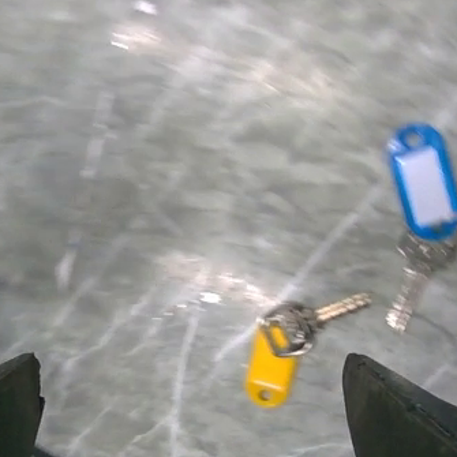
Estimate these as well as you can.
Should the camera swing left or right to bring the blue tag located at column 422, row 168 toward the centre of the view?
Right
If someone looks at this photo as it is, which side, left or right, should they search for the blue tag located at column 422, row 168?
Right
